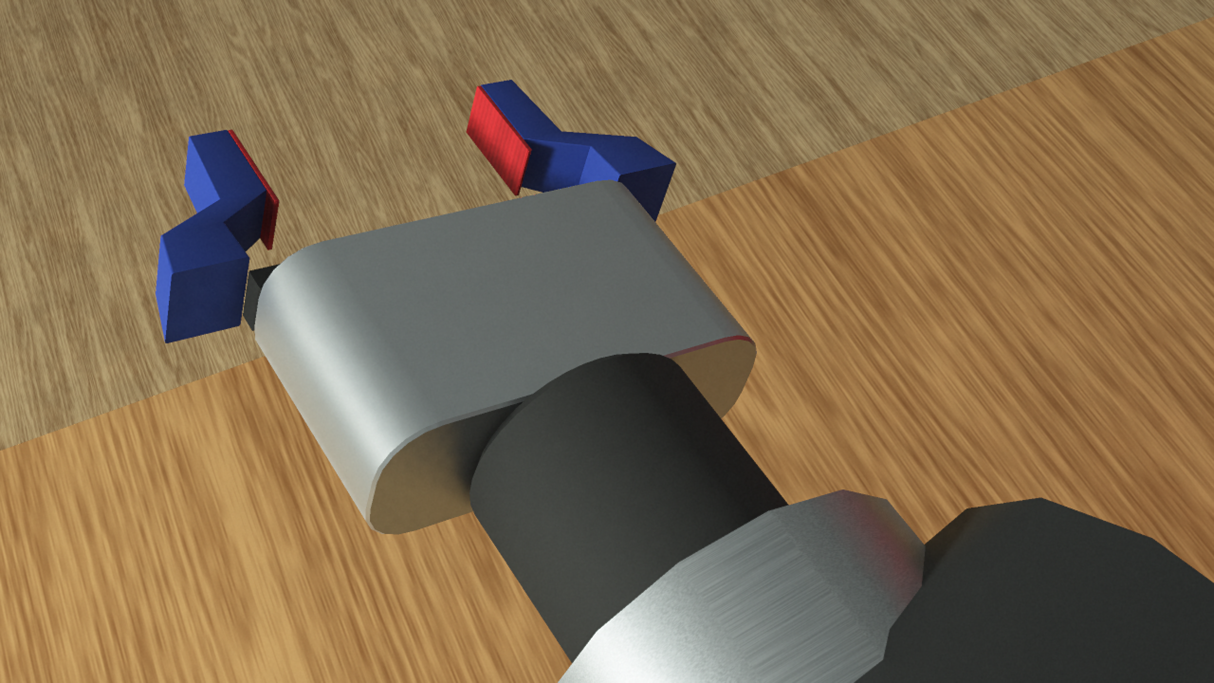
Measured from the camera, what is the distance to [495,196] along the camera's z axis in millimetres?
2101

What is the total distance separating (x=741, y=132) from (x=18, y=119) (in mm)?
969

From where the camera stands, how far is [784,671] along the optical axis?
28.1cm

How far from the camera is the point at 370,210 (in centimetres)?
210.3

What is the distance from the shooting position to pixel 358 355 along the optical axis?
337 millimetres

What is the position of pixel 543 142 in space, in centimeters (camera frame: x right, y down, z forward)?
(-1.5, -4.8, 41.3)

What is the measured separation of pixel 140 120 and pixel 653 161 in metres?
1.959

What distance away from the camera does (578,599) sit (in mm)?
319

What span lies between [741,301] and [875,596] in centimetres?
57.5

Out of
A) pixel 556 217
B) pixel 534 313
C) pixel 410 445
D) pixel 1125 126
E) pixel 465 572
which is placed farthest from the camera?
pixel 1125 126

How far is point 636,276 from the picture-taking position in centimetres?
37.2

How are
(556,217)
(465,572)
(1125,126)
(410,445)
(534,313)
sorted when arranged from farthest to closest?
(1125,126), (465,572), (556,217), (534,313), (410,445)

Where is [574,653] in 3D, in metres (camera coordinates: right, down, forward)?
(-0.006, 0.060, 0.325)

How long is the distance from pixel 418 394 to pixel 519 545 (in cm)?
3.6

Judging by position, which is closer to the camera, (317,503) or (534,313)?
(534,313)

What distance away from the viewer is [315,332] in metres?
0.343

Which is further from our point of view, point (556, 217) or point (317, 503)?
point (317, 503)

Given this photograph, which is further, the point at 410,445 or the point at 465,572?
the point at 465,572

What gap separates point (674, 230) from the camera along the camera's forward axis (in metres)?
0.900

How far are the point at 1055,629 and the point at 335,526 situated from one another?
55.7 cm

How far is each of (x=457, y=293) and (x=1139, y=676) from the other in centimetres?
15.7

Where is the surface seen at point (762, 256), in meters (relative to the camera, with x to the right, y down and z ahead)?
(0.081, -0.044, 0.883)

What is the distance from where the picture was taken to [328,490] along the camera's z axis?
2.641ft
